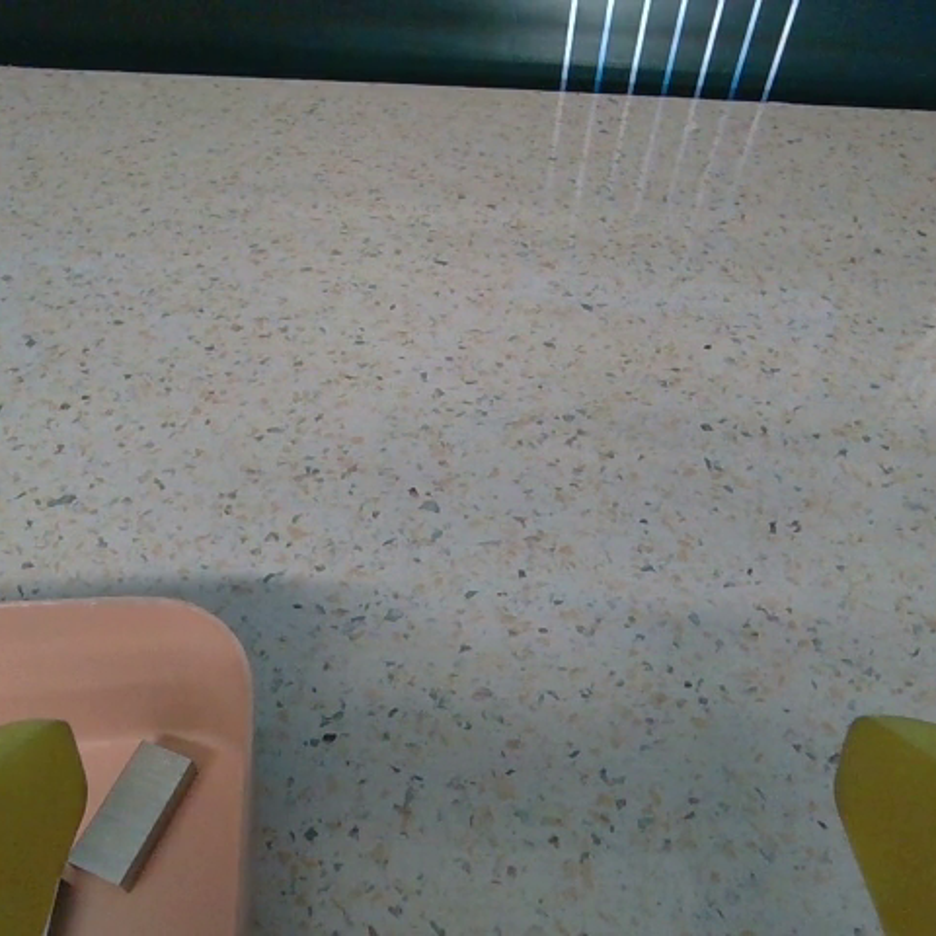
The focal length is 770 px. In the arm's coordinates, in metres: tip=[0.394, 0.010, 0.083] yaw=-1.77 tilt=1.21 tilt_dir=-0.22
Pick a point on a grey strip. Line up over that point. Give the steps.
Grey strip: at (133, 812)
Going straight down, the gripper lands at: (439, 911)
Gap right in the picture ≈ -0.062 m
Gap up in the picture ≈ 0.017 m
Picture right, in the arm's axes = (cos(yaw), sin(yaw)) = (cos(-1.77), sin(-1.77)) = (-0.198, -0.980)
Picture up, in the arm's axes = (-sin(yaw), cos(yaw)) = (0.980, -0.198)
Move = gap right * picture right + gap up * picture up = -0.062 * (-0.198, -0.980) + 0.017 * (0.980, -0.198) = (0.029, 0.057) m
New position = tip + move = (0.394, 0.010) + (0.029, 0.057) = (0.423, 0.067) m
Distance to move = sqrt(0.029^2 + 0.057^2) = 0.064 m
Lined up to begin with (within 0.02 m)? 0.064 >= 0.02, so no
